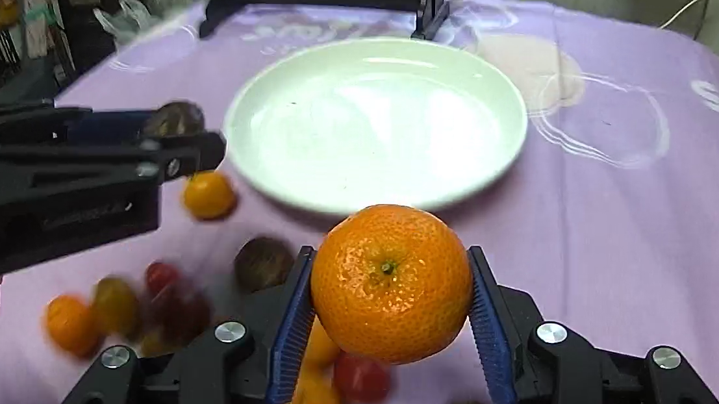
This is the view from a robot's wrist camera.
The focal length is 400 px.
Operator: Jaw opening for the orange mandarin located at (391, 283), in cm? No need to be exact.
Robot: About 4cm.
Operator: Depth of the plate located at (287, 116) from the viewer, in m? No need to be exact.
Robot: About 0.37m.
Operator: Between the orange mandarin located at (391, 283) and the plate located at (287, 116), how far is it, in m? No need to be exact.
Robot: About 0.31m.
